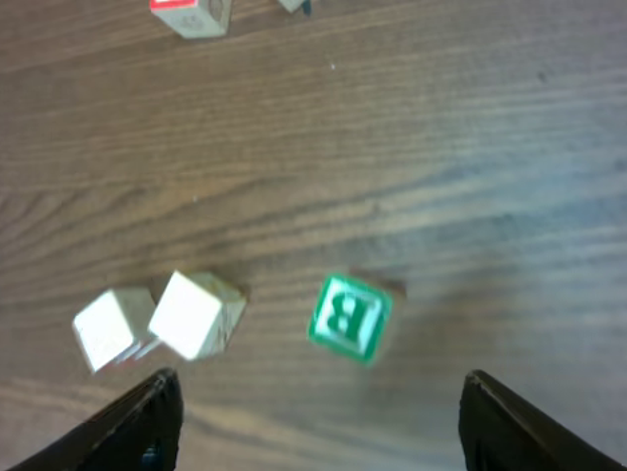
The estimated depth of the spot at (x=626, y=396) from the camera is 16.5 centimeters.
In camera coordinates, the spot at (x=516, y=80) has a depth of 18.8 centimeters.
Relative to the camera, the spot at (x=391, y=363) sits at a depth of 19.7 centimeters.
A string stretched from the spot at (x=480, y=18) to the spot at (x=391, y=363) would measure 16.3 centimeters.
